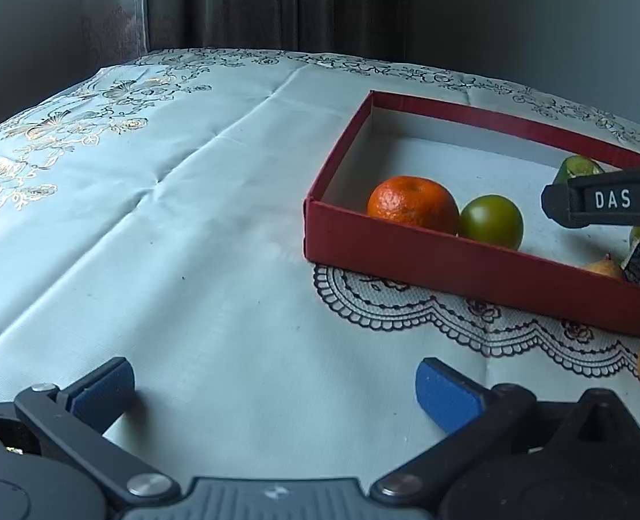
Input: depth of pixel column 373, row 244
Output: approximately 18.9 centimetres
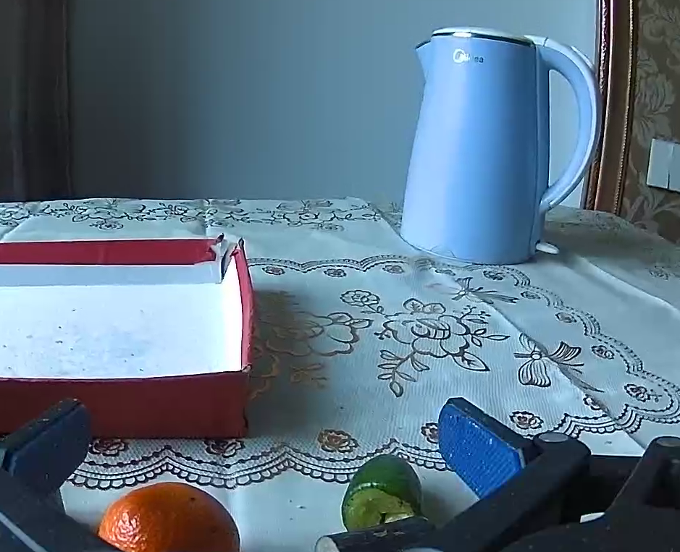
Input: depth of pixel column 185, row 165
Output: approximately 123.5 centimetres
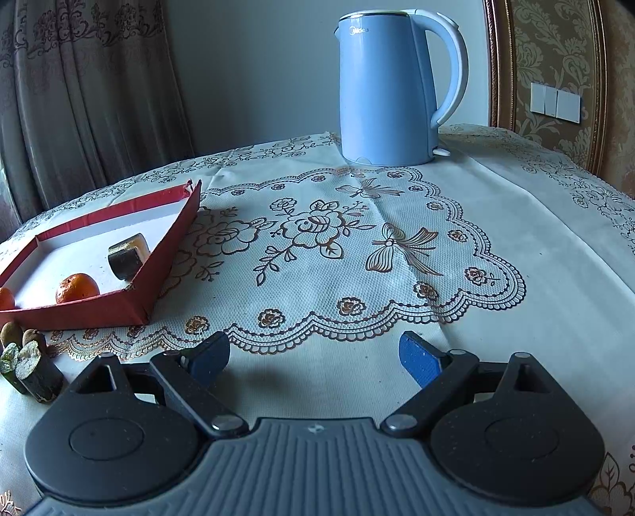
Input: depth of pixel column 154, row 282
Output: approximately 21.1 centimetres
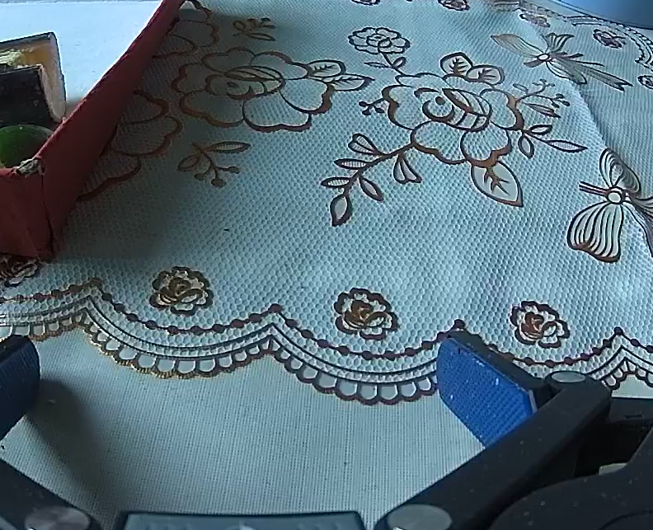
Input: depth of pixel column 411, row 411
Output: approximately 15.4 centimetres
